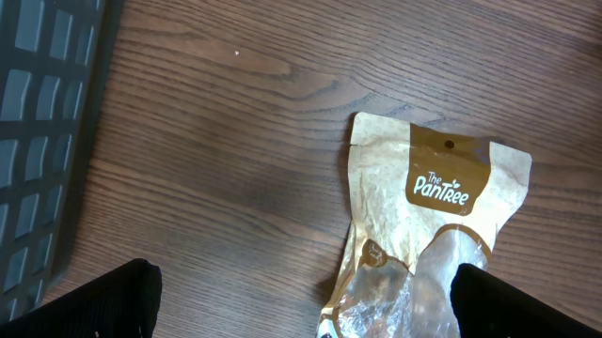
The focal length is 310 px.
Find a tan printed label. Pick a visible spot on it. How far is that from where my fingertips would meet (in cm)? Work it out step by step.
Where the fingertips would meet: at (299, 277), depth ≈ 9.5 cm
Tan printed label: at (450, 165), depth ≈ 22.8 cm
Ahead = object depth - fingertip depth = 22.8 - 9.5 = 13.3 cm
Right of the fingertips ≈ 11.2 cm
Down from the fingertips ≈ -3.7 cm
Straight-line distance = √(ahead² + right² + down²) = √(13.3² + 11.2² + (-3.7)²) = 17.8 cm
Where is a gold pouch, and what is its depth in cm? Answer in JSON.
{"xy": [439, 183], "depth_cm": 22.8}
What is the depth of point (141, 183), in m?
0.258
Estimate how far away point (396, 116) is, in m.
0.249
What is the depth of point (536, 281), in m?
0.271
